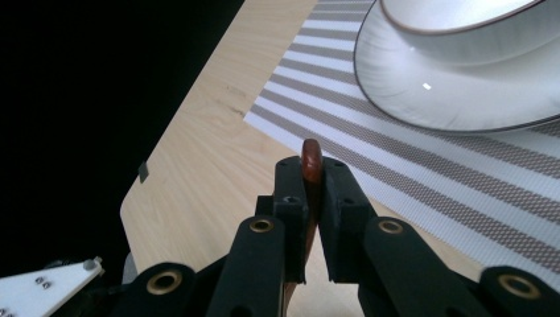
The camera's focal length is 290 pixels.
The saucer near (423, 85) appears at a camera distance of 21.6 cm.
The grey striped placemat near (423, 164) appears at a camera distance of 20.1 cm.
The white bowl near (462, 25) appears at a camera distance of 13.9 cm.
The surface at (495, 251) appears at a camera distance of 15.8 cm.
The surface at (357, 229) appears at a camera distance of 7.4 cm.
The surface at (209, 119) appears at a camera distance of 42.6 cm.
The surface at (271, 65) sits 37.4 cm from the camera.
